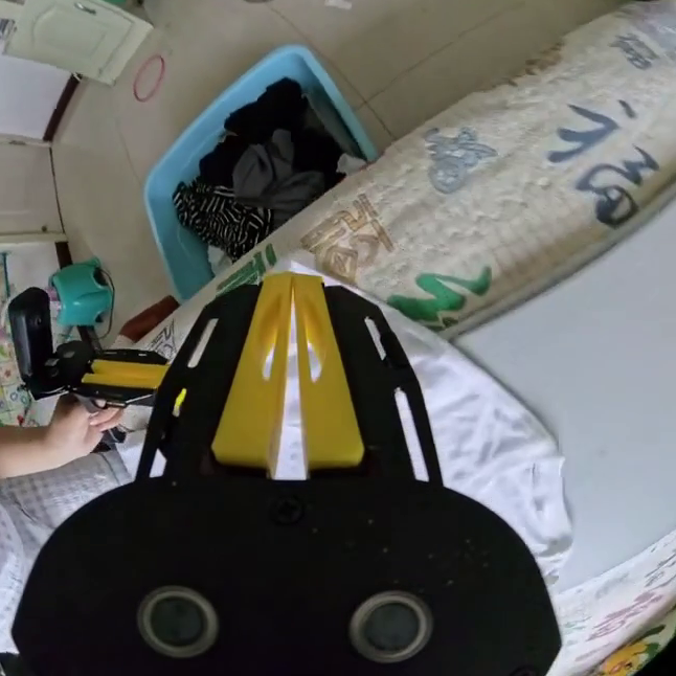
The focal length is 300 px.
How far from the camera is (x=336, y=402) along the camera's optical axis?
75mm

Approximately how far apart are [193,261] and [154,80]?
0.980 m

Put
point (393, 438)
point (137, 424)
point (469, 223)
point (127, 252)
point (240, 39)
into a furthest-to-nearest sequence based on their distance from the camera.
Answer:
point (127, 252) > point (240, 39) > point (137, 424) > point (469, 223) > point (393, 438)

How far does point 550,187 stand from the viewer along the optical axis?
19.6cm

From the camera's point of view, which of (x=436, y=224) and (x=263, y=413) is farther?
(x=436, y=224)

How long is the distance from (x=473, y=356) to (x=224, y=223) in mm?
601

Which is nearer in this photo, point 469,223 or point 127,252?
point 469,223

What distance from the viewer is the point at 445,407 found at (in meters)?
0.249

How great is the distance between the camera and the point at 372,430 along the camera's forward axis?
0.230ft

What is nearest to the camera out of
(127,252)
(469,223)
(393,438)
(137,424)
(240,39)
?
(393,438)

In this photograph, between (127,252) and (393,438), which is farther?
(127,252)

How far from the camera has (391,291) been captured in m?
0.260

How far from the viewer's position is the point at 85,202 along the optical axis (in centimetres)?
111.0

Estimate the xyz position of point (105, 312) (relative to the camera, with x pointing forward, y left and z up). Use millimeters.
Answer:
(1206, 1174, 87)

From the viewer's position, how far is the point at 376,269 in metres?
0.262

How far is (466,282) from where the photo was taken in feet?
0.784

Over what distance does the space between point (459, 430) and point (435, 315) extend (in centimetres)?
10.3

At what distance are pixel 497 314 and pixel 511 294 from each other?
23mm

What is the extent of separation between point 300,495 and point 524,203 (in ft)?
0.871

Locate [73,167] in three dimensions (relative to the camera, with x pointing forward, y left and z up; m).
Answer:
(1.103, 1.569, 0.961)

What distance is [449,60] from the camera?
486mm

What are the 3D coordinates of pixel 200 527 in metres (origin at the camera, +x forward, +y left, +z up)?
(0.045, 0.023, -0.036)

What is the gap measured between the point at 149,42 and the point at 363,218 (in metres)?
1.577
